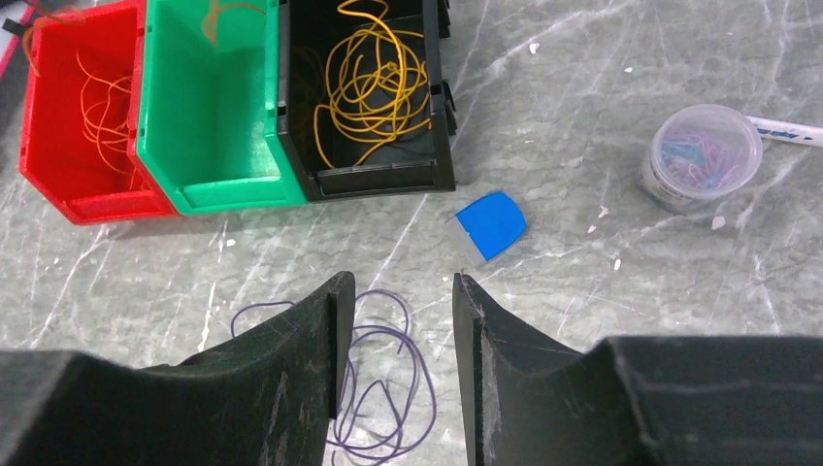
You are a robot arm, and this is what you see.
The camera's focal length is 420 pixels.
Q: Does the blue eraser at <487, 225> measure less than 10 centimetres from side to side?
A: yes
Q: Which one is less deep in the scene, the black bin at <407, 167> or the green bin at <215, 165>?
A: The black bin, it seems.
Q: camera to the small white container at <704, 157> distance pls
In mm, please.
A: Maybe 262 millimetres.
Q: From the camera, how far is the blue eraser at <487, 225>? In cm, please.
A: Roughly 31.5 centimetres.
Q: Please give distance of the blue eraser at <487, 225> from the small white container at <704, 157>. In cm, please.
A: Best guess: 14.4 centimetres.
